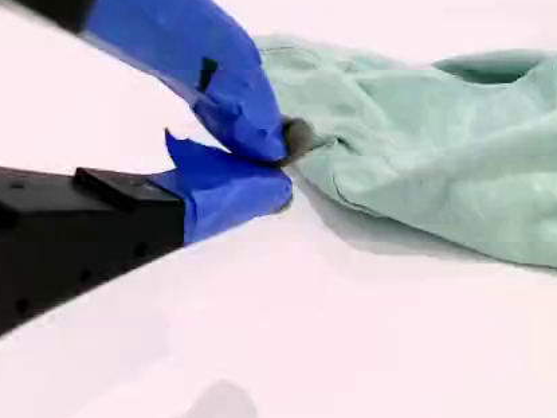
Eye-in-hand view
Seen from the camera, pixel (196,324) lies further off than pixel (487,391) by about 3.5 cm.
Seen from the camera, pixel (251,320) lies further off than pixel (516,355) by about 2.5 cm.
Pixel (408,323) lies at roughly 16.4 cm from the camera.
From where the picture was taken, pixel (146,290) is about 19.1 cm away.
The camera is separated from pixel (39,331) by 18.3 cm.
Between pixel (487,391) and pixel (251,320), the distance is 6.9 cm.
